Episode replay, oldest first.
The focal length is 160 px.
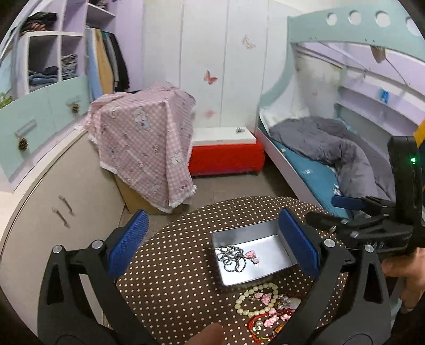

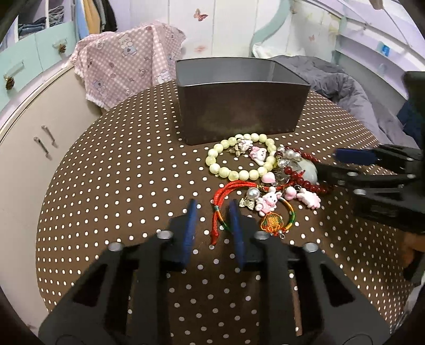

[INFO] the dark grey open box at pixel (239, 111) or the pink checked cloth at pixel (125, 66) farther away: the pink checked cloth
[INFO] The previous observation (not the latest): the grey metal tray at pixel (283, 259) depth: 9.7 inches
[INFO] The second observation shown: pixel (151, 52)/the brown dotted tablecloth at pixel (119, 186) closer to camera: the brown dotted tablecloth at pixel (119, 186)
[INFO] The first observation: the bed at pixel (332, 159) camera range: 37.5 inches
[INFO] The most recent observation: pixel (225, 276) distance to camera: 3.6 inches
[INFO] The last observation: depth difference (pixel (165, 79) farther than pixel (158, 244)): 25.3 inches
